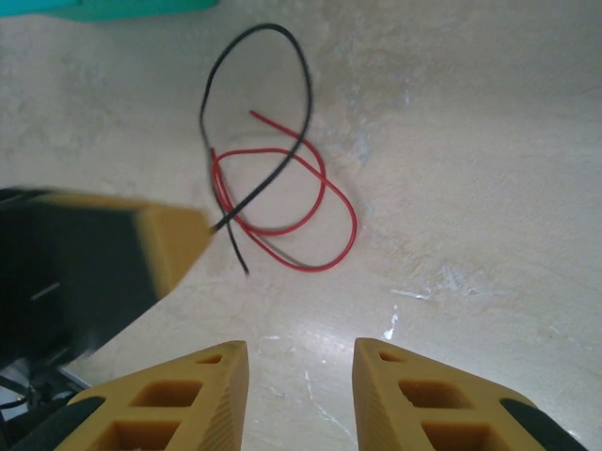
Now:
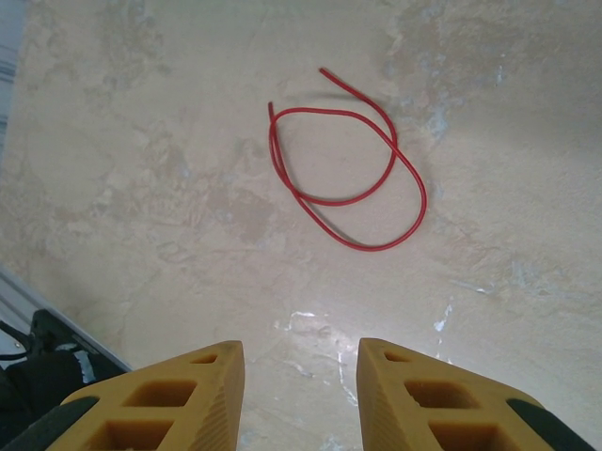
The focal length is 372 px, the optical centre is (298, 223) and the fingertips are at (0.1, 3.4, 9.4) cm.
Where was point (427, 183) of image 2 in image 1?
[358, 204]
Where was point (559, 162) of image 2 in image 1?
[468, 170]
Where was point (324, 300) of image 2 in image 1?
[285, 322]
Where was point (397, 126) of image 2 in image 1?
[326, 154]
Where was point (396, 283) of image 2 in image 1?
[346, 298]
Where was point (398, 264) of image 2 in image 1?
[345, 281]
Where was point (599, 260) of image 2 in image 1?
[515, 257]
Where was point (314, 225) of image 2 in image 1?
[266, 255]
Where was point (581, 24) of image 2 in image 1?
[467, 47]
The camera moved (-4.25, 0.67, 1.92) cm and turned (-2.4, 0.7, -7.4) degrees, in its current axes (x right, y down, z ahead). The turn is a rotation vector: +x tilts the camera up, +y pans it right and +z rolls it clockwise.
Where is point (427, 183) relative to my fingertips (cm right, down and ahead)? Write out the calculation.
Same point in image 1: (358, 204)
Lens distortion: small
Without the rotation = (358, 204) rotated by (2.4, -0.7, 7.4) degrees = (356, 196)
Parallax in x = 356 − 427 = -71 px
Pixels from centre = 356 − 298 = 58 px
Depth = (focal length × move right − pixels from centre × move ahead) / parallax = (372 × (-4.25) − 58 × 1.92) / (-71) = (-1581 − 111.36) / (-71) = -1692.36 / (-71) = 23.8 cm
Right of the camera = (x − centre x) × depth / focal length = (427 − 298) × 23.8 / 372 = 8.3 cm
Down from the camera = (y − centre y) × depth / focal length = (183 − 223) × 23.8 / 372 = -2.6 cm
Offset = (right, down, depth) − fingertips = (8.3, -2.6, 23.8) − (0.1, 3.4, 9.4) = (8.2, -6.0, 14.4) cm
If I closed now, would that point be between the fingertips? no
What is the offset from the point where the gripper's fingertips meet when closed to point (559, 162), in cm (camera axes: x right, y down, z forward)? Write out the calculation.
Same point in image 1: (468, 170)
Lens distortion: small
Without the rotation = (468, 170) rotated by (2.4, -0.7, 7.4) degrees = (470, 177)
Parallax in x = 470 − 559 = -89 px
Pixels from centre = 470 − 298 = 172 px
Depth = (focal length × move right − pixels from centre × move ahead) / parallax = (372 × (-4.25) − 172 × 1.92) / (-89) = (-1581 − 330.24) / (-89) = -1911.24 / (-89) = 21.5 cm
Right of the camera ≈ 15.3 cm
Down from the camera ≈ -3.6 cm
Offset = (right, down, depth) − fingertips = (15.3, -3.6, 21.5) − (0.1, 3.4, 9.4) = (15.2, -7.0, 12.1) cm
If I closed now, would that point be between the fingertips? no
